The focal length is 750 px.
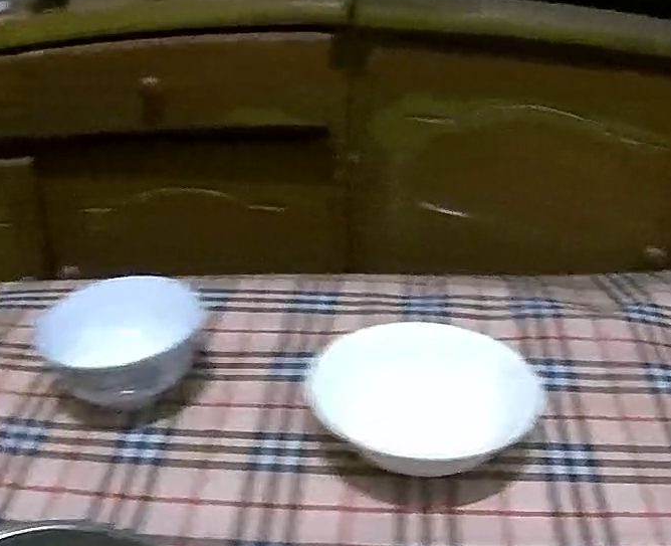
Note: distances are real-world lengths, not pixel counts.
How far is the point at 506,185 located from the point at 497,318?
0.217 metres

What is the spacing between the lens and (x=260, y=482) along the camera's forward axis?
1.594 feet

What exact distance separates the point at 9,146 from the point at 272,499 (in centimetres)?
63.7

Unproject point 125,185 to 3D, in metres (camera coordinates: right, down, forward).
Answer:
(-0.257, -0.111, 0.886)

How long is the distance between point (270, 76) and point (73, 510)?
19.45 inches

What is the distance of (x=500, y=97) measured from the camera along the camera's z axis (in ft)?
2.567

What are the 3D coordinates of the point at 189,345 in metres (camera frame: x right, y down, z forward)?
(-0.106, 0.049, 0.535)

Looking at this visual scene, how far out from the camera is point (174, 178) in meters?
0.876

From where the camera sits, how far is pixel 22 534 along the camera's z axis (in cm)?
40.7

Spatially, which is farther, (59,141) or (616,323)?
(59,141)

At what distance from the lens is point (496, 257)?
33.81 inches

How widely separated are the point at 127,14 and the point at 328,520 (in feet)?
1.995

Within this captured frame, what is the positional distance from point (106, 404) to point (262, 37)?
0.425 metres

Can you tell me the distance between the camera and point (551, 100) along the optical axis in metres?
0.773

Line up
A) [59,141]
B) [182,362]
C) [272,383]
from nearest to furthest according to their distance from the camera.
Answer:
[182,362], [272,383], [59,141]

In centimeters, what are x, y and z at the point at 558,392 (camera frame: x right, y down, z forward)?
(17.4, 9.2, 56.2)

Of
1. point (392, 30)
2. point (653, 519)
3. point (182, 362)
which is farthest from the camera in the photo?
point (392, 30)

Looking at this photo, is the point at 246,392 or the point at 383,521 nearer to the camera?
the point at 383,521

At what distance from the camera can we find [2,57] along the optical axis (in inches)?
32.03

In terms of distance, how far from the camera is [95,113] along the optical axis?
827 millimetres

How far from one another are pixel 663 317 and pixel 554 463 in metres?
0.246

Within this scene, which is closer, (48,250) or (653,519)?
(653,519)

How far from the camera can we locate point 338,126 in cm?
82.5
